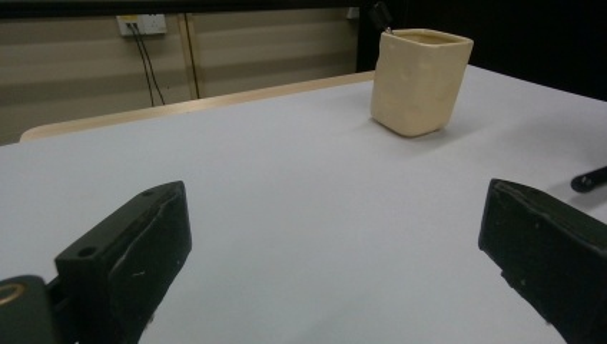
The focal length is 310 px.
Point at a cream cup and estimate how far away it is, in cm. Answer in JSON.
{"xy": [418, 79], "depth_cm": 33.3}
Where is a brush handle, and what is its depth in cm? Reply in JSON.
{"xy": [590, 178], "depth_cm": 27.7}
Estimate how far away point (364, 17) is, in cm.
142.1
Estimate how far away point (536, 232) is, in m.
0.072
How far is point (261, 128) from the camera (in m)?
0.389
